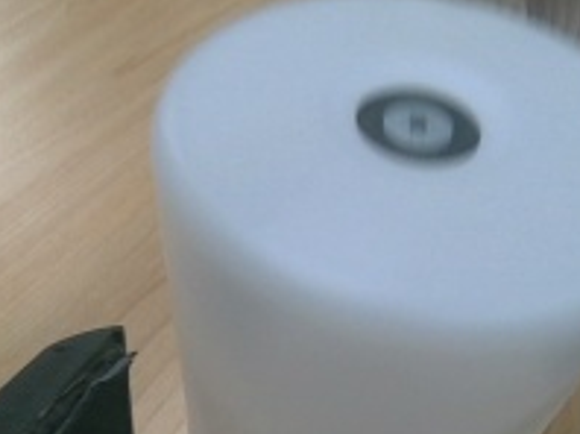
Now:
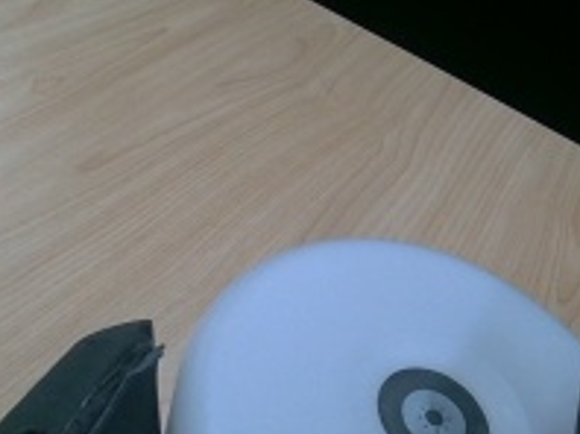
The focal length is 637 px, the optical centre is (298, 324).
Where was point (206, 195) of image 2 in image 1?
hidden
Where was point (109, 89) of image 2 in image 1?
[139, 0]
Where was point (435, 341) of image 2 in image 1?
[399, 52]
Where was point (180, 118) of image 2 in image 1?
[208, 15]
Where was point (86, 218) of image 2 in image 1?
[126, 113]
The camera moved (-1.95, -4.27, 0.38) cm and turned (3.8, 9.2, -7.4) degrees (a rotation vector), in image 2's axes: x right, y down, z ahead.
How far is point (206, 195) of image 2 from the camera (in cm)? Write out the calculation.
Match in image 1: hidden, so can't triangulate
Depth ≈ 30.0 cm
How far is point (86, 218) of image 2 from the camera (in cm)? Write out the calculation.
Match in image 1: (126, 113)
Lens distortion: small
Without the rotation = (126, 113) rotated by (-3.8, -9.2, 7.4) degrees = (43, 121)
Shift in y = 121 - 218 = -97 px
Pixels from centre = 121 - 324 = -203 px
Depth = (focal length · move down - pixels from centre · move ahead) / shift = (637 · (-4.27) - (-203) · 0.38) / (-97) = (-2719.99 - (-77.14)) / (-97) = -2642.85 / (-97) = 27.2 cm
